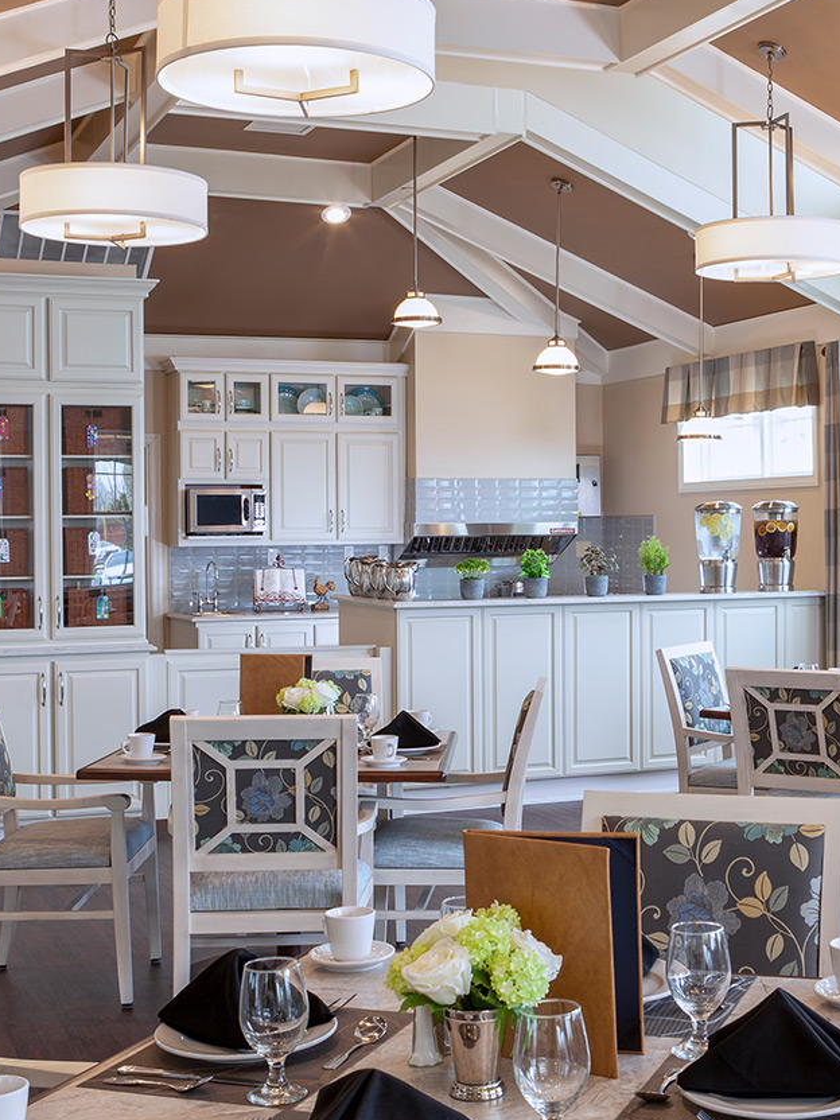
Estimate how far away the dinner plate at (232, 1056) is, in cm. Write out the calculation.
Edge pixels: (154, 1038), (335, 1031)
Real span across the view: about 23.0 cm
Span in the image = sqrt((335 - 154)^2 + (1038 - 1031)^2) = 181 px
Focal length: about 1380 px
Distance = focal length * real span / span in the image = 1380 * 23.0 / 181 = 175.4 cm
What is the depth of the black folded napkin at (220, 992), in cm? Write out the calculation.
Edge pixels: (158, 1012), (332, 1017)
Real span across the view: about 22.5 cm
Span in the image = sqrt((332 - 158)^2 + (1017 - 1012)^2) = 174 px
Distance = focal length * real span / span in the image = 1380 * 22.5 / 174 = 178.4 cm
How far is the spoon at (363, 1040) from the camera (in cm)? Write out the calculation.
Edge pixels: (324, 1070), (386, 1017)
Real span across the view: about 10.7 cm
Span in the image = sqrt((386 - 324)^2 + (1070 - 1017)^2) = 82 px
Distance = focal length * real span / span in the image = 1380 * 10.7 / 82 = 180.1 cm
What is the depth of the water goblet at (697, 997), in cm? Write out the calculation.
Edge pixels: (687, 920), (696, 1059)
Real span across the view: about 17.0 cm
Span in the image = sqrt((696 - 687)^2 + (1059 - 920)^2) = 139 px
Distance = focal length * real span / span in the image = 1380 * 17.0 / 139 = 168.8 cm
